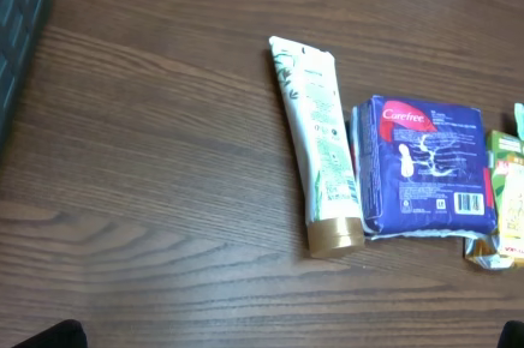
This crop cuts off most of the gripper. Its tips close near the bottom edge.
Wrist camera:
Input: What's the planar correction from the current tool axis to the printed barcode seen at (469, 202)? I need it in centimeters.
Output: Right by 16.5 cm and down by 8.0 cm.
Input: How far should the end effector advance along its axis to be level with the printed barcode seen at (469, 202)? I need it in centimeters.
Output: 24.5 cm.
